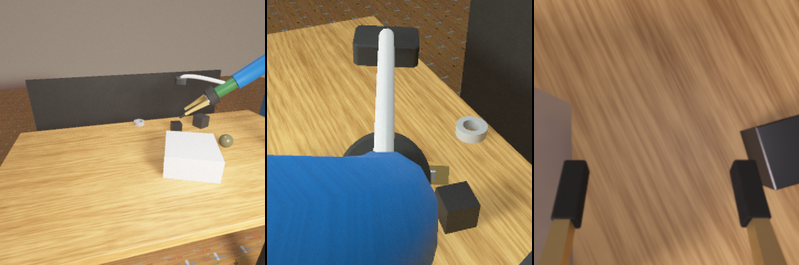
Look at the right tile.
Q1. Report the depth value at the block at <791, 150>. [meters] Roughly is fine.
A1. That's 0.20 m.

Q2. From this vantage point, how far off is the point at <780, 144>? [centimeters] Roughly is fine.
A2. I'd estimate 20 cm.

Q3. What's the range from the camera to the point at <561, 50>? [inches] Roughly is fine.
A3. Roughly 10 in from the viewpoint.

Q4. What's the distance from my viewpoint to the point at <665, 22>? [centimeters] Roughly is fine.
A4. The depth is 25 cm.

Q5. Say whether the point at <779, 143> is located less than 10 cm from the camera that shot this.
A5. Nope

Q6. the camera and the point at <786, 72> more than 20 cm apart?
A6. Yep

